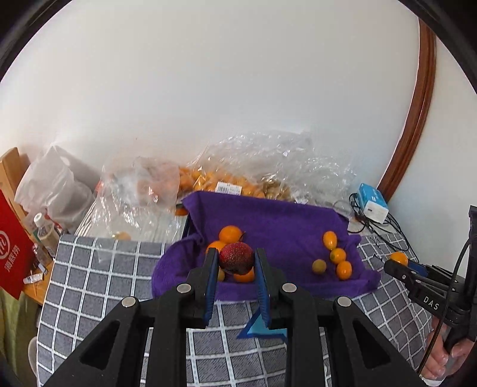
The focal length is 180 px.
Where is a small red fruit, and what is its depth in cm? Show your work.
Location: (235, 257)
Opposite edges: (236, 242), (236, 274)
Apparent size = 274 - 242 = 32 px
Actual size ~ 2.1 cm
Distance from the camera = focal length * actual size / apparent size = 180 * 2.1 / 32 = 11.8 cm
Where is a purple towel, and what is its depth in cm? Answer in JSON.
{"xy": [289, 230], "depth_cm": 37.2}
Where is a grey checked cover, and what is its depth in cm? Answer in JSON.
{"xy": [88, 282], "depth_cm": 19.6}
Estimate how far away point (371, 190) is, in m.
0.511
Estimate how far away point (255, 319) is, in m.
0.220
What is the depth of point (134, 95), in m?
0.335
